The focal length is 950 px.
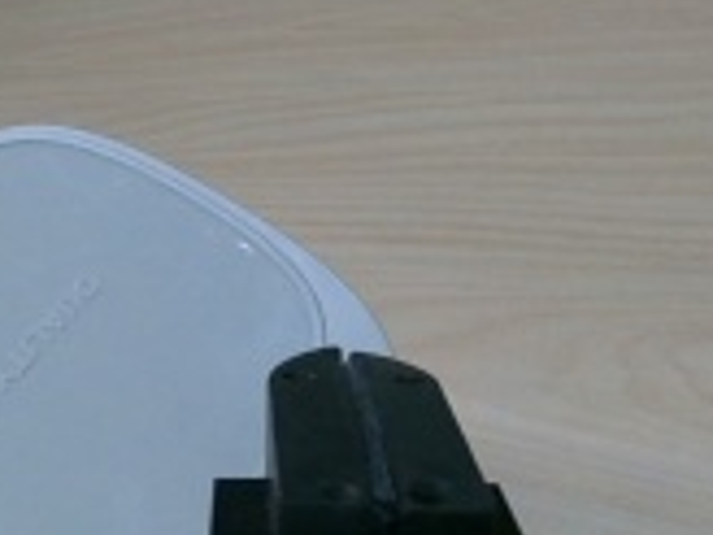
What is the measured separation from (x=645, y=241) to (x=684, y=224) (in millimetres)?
12

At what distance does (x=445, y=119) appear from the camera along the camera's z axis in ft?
1.198

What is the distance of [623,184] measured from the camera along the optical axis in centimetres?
30.9

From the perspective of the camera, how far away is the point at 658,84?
341mm

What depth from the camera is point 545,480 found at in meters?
0.237

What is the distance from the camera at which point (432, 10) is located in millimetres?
429

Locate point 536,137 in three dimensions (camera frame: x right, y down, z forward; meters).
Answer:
(0.061, -0.044, 0.340)

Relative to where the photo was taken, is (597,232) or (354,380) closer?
(354,380)

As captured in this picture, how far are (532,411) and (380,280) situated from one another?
7.6 centimetres

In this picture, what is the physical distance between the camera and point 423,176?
34.4 centimetres

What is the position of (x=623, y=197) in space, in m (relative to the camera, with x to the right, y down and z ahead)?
(0.081, -0.021, 0.304)

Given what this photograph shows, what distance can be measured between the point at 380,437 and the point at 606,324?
0.190 m

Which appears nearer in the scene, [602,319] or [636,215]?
[602,319]

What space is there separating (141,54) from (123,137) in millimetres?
79

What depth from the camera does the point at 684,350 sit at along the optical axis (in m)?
0.255

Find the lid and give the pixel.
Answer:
(2, 389)

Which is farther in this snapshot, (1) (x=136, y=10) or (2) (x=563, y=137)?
(1) (x=136, y=10)

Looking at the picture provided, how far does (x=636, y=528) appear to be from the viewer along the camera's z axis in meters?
0.221
